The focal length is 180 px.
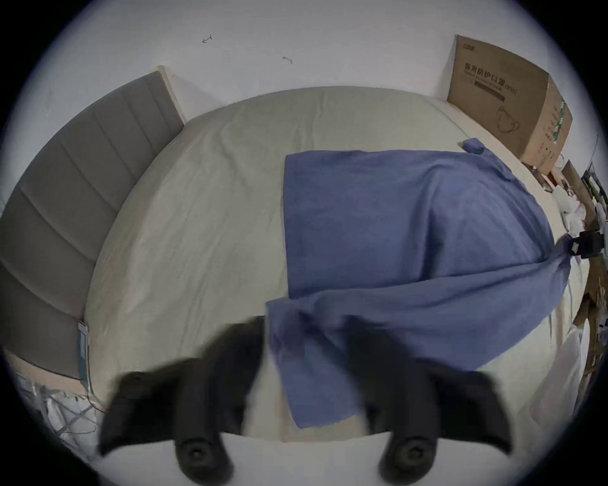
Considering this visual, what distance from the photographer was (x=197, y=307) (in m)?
0.179

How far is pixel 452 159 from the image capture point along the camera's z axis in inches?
10.76

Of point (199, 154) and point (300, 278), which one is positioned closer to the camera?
point (300, 278)

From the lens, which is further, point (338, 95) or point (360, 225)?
point (338, 95)

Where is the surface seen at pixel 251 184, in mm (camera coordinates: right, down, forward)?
(-84, -96, 272)

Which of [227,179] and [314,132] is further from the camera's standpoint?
[314,132]

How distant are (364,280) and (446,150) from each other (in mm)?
383

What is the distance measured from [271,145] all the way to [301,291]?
0.997 ft

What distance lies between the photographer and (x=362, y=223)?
212mm

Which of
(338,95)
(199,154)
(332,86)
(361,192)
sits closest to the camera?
(361,192)

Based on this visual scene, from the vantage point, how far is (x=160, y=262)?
0.218 m

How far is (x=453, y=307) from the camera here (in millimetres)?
141

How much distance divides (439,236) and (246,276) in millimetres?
241

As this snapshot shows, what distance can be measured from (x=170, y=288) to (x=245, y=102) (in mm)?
823

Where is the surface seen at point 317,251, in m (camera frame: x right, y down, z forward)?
(0.015, 0.009, 0.199)

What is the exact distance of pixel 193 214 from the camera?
10.16 inches

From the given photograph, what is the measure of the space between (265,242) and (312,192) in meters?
0.098

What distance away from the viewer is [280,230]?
0.219 meters

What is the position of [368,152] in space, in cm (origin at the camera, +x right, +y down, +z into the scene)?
(11.8, -16.9, 29.0)

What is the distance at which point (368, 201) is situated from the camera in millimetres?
229

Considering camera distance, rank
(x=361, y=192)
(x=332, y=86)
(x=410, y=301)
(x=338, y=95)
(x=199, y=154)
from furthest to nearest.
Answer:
(x=332, y=86)
(x=338, y=95)
(x=199, y=154)
(x=361, y=192)
(x=410, y=301)

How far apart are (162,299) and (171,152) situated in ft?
1.731

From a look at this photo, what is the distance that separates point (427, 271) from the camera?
0.558ft
